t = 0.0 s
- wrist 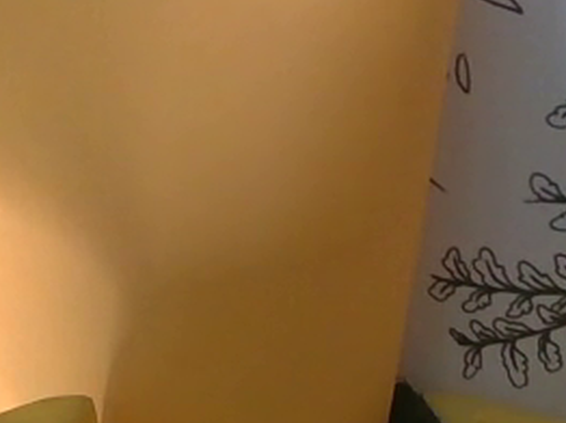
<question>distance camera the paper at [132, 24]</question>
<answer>89 millimetres</answer>
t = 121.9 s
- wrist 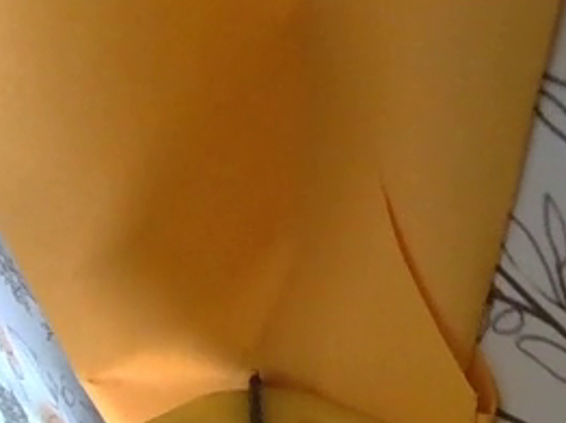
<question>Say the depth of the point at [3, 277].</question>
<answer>200 millimetres</answer>
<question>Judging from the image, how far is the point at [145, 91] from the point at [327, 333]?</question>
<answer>28 millimetres</answer>
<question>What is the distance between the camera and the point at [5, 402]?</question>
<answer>277 millimetres</answer>
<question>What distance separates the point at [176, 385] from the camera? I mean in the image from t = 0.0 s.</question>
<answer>96 millimetres</answer>
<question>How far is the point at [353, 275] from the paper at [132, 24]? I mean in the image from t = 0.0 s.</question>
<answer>35 millimetres</answer>
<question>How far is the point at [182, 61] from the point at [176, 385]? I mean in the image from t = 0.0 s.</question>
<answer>36 millimetres</answer>
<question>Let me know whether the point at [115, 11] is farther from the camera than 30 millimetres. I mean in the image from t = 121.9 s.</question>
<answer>yep</answer>
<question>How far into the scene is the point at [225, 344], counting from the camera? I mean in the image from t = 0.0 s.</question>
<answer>92 millimetres</answer>
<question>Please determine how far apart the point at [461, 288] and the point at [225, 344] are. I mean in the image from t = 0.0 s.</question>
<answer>26 millimetres</answer>
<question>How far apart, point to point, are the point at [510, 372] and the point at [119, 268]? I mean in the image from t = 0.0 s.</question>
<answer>44 millimetres</answer>
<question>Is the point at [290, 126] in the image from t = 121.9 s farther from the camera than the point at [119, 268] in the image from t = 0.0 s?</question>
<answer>nope</answer>
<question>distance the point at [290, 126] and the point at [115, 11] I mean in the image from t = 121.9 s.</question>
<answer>18 millimetres</answer>
